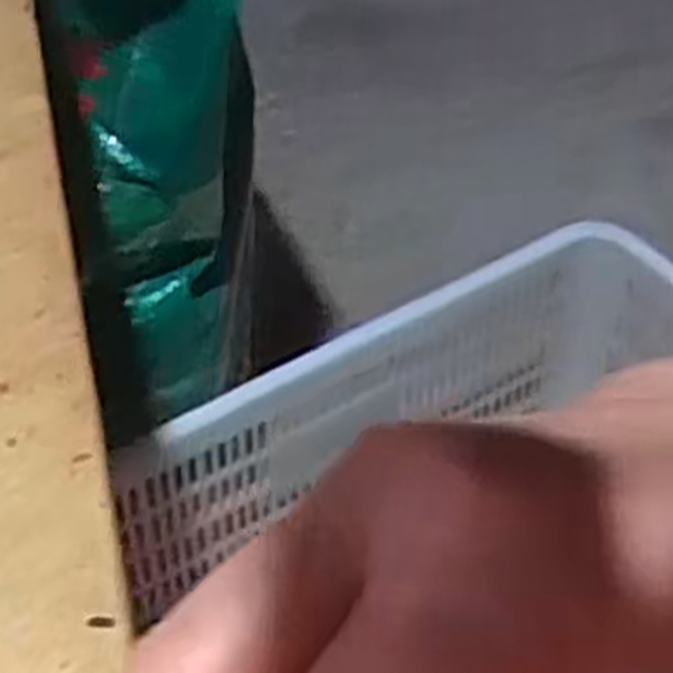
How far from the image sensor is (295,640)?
0.171m

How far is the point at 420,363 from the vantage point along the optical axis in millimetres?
1001

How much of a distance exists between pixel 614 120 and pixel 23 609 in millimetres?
1458

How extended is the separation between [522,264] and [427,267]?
562 mm

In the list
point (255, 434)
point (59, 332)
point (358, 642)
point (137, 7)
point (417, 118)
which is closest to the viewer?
point (358, 642)

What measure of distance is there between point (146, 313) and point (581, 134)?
978 mm

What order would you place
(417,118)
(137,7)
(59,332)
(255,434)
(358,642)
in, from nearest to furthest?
1. (358,642)
2. (59,332)
3. (137,7)
4. (255,434)
5. (417,118)

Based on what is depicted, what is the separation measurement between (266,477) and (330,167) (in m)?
0.665

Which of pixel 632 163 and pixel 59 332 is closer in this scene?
pixel 59 332

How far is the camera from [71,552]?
35.0 cm

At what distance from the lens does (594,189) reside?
169.9 centimetres

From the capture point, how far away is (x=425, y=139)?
160.5 centimetres

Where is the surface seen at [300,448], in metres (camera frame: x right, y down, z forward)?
(-0.031, 0.093, 1.000)

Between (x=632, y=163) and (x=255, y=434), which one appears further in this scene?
(x=632, y=163)

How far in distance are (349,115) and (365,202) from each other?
0.391 ft

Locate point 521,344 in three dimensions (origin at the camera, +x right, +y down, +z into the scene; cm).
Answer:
(16.4, 0.5, 107.5)

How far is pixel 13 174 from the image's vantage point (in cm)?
45.9

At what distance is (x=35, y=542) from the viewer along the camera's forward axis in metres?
0.353

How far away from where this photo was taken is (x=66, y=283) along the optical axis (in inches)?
16.49

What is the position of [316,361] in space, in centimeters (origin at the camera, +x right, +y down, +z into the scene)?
(-1.6, 1.9, 93.5)

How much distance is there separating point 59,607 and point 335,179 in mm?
1265

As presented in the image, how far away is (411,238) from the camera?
1.627 m

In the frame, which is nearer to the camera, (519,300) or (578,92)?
(519,300)
